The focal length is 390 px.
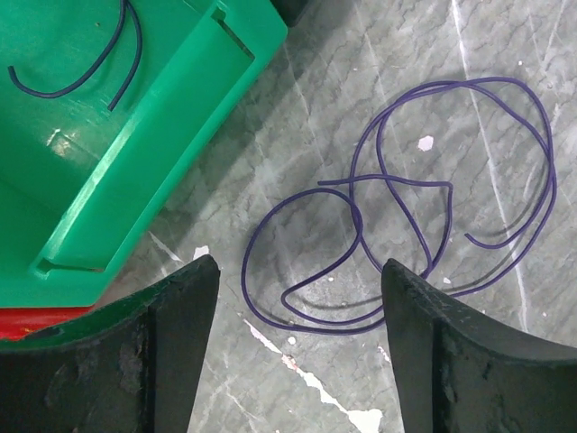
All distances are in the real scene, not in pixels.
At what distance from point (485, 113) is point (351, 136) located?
63mm

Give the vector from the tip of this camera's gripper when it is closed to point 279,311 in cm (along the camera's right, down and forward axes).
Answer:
(-0.8, 2.7, 3.6)

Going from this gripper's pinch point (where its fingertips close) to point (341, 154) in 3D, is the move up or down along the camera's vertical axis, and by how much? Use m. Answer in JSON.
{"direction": "up", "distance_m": 0.046}

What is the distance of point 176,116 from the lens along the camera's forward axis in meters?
0.123

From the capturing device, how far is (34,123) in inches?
6.14

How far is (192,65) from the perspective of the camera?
11.7 centimetres

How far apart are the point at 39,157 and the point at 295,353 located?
0.139 meters

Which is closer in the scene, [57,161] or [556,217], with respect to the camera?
[57,161]

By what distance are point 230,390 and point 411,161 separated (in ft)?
0.460

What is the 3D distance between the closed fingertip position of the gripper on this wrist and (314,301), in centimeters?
4.3

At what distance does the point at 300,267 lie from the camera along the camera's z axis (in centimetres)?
18.1

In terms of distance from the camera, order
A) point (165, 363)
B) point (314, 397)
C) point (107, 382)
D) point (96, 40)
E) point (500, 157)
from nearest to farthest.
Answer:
point (107, 382) < point (165, 363) < point (96, 40) < point (500, 157) < point (314, 397)

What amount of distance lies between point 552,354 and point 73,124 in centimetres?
17.0

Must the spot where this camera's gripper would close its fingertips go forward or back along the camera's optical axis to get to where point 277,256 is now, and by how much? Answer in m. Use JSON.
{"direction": "forward", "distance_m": 0.030}

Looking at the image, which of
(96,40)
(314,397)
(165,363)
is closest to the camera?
(165,363)

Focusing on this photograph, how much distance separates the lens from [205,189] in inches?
6.70

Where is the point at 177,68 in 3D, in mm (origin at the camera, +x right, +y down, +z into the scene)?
(-32, -44, 116)

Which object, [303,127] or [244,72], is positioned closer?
[244,72]

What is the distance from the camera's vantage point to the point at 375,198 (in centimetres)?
17.6

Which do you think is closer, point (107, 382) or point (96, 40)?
point (107, 382)

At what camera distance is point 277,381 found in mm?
193

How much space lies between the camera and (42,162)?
15.9cm

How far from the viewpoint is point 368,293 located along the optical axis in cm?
18.6

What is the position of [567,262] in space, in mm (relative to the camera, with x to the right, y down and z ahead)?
(145, 24, 191)

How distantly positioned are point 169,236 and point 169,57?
0.073 meters

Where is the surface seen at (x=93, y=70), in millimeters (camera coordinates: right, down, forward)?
(-73, -54, 150)

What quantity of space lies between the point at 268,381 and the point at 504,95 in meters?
0.176
